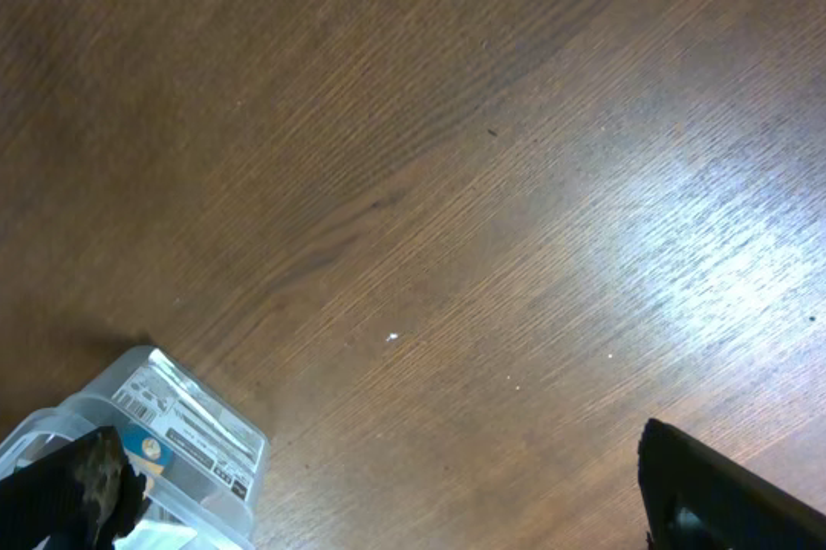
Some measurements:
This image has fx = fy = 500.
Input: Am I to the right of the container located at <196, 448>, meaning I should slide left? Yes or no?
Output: yes
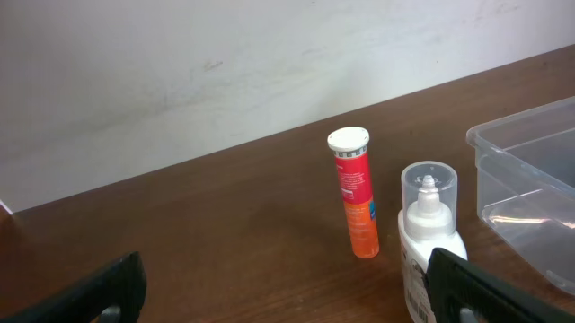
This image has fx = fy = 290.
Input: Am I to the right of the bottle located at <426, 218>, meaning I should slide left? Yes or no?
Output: no
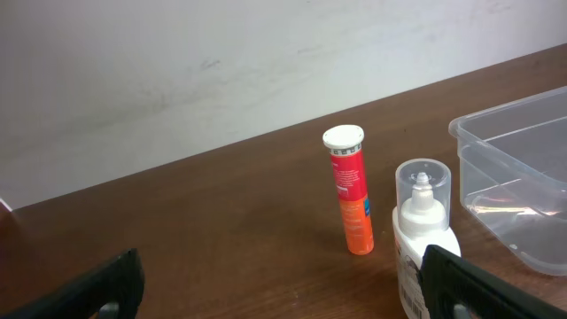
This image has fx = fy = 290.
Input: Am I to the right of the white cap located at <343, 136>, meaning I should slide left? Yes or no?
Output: no
